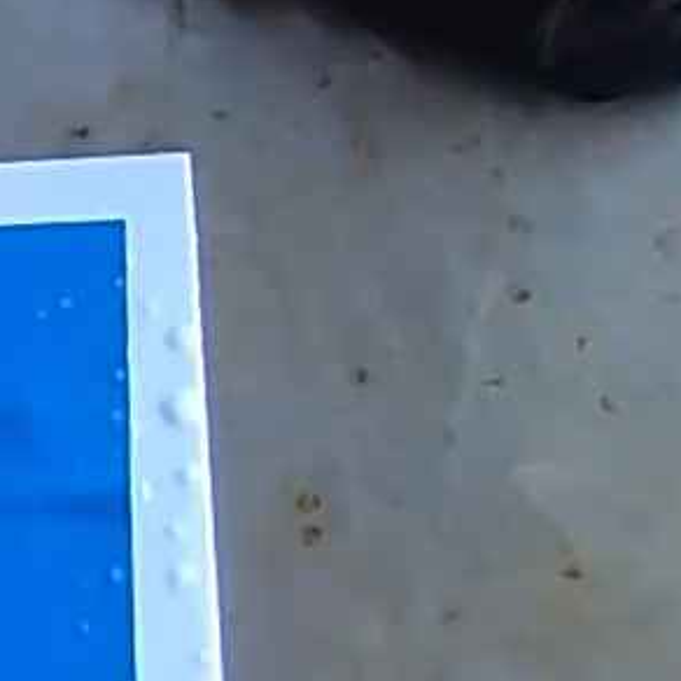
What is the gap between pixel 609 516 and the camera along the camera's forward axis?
54.8 cm

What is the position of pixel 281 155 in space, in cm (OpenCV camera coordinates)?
(-2.3, -7.3, 61.5)

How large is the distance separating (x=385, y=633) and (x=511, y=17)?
0.820 ft

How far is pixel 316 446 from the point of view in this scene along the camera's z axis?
0.553 meters

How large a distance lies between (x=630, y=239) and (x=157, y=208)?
18.0cm

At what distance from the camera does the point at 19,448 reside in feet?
1.767

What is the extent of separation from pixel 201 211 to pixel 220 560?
0.141m

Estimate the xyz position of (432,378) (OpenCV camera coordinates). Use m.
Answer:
(0.032, 0.013, 0.568)

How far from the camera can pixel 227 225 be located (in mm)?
597

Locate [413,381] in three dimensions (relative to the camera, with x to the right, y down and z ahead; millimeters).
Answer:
(26, 14, 568)

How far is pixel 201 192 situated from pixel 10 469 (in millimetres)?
136

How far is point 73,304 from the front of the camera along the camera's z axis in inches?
22.41

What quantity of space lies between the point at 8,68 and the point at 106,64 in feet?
0.134

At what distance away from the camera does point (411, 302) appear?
0.582m

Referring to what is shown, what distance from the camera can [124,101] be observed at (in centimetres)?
62.8

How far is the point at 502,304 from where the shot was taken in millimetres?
587

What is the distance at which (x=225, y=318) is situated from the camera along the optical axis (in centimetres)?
57.5

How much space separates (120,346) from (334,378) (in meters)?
0.078
